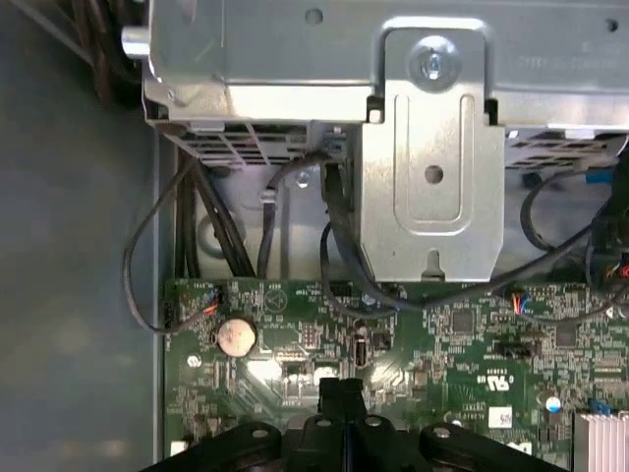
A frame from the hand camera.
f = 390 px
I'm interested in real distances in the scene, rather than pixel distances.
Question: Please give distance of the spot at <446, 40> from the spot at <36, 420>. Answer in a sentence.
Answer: The distance from the spot at <446, 40> to the spot at <36, 420> is 6.7 inches.

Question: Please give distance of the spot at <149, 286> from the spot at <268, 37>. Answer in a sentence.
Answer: The distance from the spot at <149, 286> to the spot at <268, 37> is 5.2 inches.

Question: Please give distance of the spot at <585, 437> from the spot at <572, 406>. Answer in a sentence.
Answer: The distance from the spot at <585, 437> to the spot at <572, 406> is 0.6 inches.

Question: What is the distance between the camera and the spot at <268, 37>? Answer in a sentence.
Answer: The spot at <268, 37> is at a depth of 5.1 inches.

